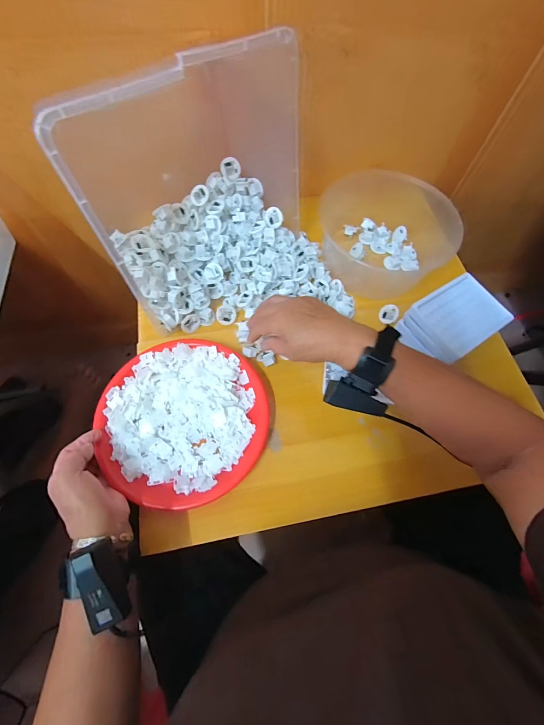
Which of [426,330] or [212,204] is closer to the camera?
[426,330]

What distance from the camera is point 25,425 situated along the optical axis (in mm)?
837

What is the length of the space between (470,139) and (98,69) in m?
0.666

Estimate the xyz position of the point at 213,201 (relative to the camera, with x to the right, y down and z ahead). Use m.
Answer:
(-0.098, -0.269, 0.525)

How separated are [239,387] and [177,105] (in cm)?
43.3

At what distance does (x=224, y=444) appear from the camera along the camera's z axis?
0.425 metres

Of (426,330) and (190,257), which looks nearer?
(426,330)

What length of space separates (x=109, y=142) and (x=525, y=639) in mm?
688

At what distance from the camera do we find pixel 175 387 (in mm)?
442

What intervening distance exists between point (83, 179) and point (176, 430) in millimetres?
400

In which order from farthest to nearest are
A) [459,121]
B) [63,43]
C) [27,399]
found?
[27,399] > [459,121] > [63,43]

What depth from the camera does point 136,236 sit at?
19.22 inches

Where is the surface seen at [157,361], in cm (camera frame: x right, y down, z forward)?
(-16.7, -0.2, 45.9)

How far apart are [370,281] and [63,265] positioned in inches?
26.04

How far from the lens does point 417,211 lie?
0.649 metres

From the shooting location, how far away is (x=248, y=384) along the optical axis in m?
0.455

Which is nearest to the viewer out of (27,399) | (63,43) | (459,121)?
(63,43)

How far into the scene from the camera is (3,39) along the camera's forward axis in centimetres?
39.9

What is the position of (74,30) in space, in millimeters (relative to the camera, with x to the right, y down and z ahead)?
(-264, -442, 418)

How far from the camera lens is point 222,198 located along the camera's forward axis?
525mm

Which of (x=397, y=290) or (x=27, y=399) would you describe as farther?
(x=27, y=399)

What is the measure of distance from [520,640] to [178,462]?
0.357 meters

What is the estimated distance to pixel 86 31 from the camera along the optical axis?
0.422 m
